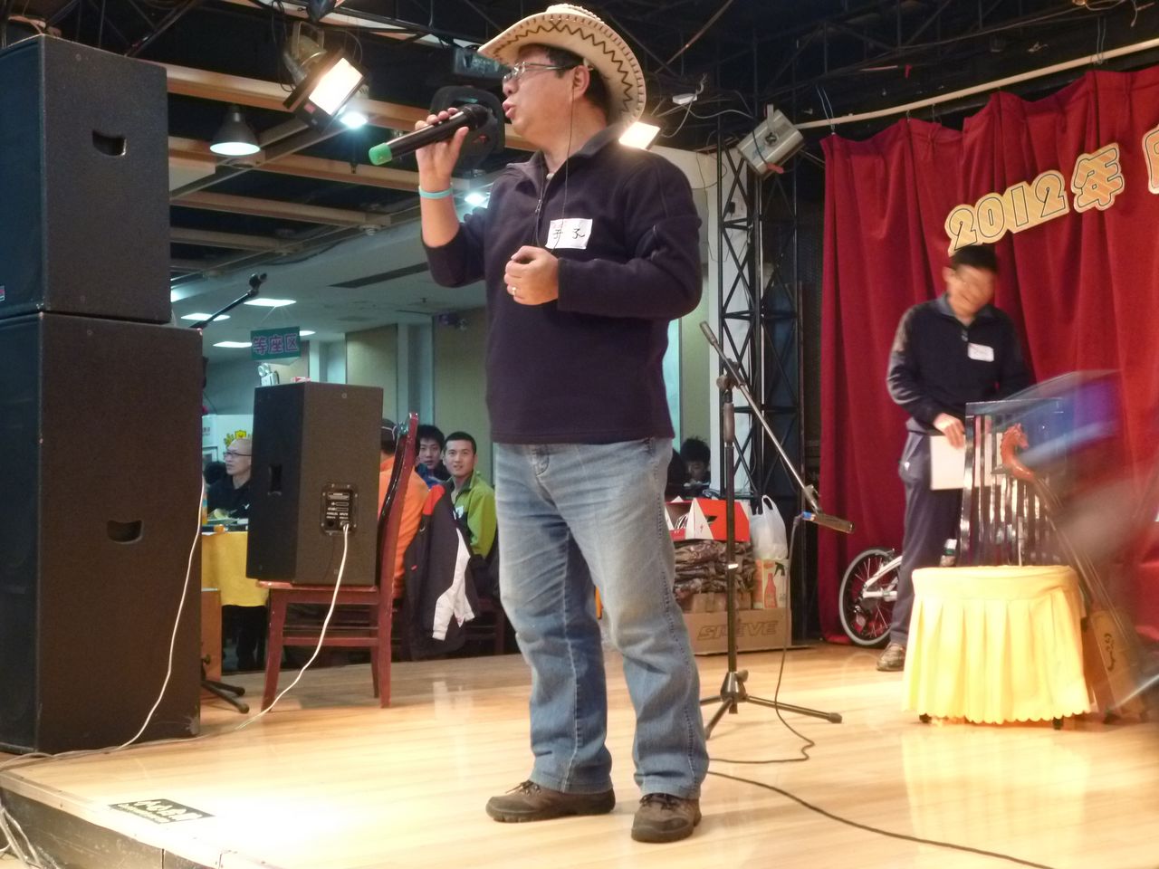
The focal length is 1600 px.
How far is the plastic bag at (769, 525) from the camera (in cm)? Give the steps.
Edges: (764, 496), (771, 560)
Actual span ~ 31.7 cm
Apparent span = sqrt((771 - 764)**2 + (560 - 496)**2) = 64 px
Depth = focal length * actual span / apparent span = 1600 * 31.7 / 64 = 792.5 cm
